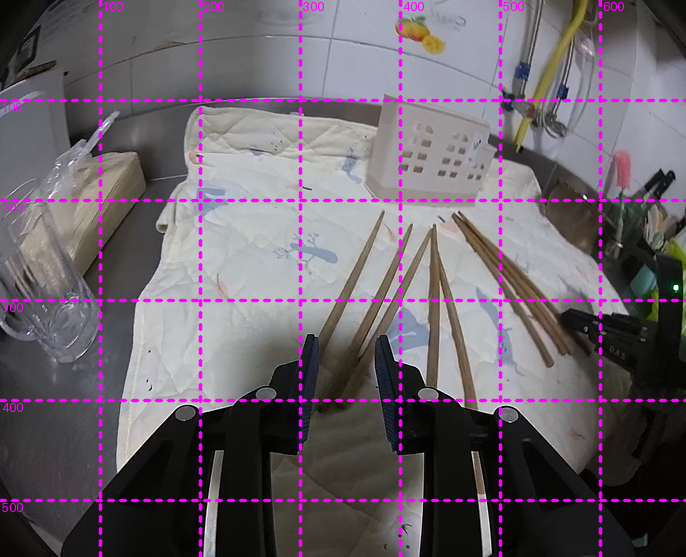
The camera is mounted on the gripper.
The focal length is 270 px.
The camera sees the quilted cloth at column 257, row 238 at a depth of 258mm.
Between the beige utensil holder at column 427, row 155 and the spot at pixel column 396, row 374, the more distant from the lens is the beige utensil holder at column 427, row 155.
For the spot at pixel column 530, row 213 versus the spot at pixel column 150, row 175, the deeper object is the spot at pixel column 530, row 213.
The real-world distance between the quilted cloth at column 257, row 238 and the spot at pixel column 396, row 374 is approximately 213mm.
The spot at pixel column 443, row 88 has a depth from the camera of 382mm.
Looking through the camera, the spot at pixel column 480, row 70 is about 353mm away.
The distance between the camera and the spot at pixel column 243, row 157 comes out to 356mm.
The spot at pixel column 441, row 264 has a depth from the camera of 271mm.
